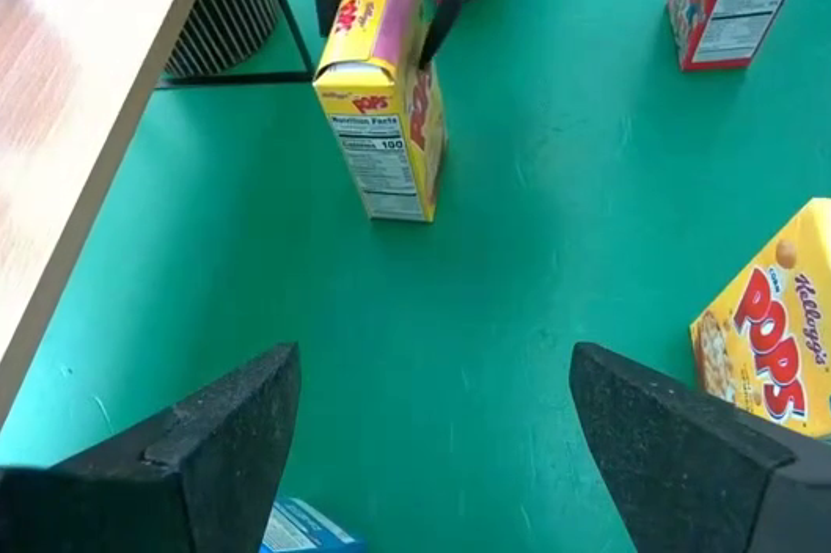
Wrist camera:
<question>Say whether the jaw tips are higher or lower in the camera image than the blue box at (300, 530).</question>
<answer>higher</answer>
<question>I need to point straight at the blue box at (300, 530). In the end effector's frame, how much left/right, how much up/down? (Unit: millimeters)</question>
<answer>44 millimeters to the left and 101 millimeters down</answer>
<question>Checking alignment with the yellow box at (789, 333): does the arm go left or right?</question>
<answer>right</answer>
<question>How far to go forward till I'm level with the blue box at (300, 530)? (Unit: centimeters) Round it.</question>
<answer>approx. 5 centimeters</answer>
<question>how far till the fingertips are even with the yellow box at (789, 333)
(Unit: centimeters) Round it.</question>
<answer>approx. 7 centimeters</answer>
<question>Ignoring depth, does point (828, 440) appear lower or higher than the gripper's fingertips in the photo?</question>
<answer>lower</answer>
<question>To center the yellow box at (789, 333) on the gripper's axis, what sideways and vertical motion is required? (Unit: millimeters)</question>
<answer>132 millimeters to the right and 26 millimeters down</answer>
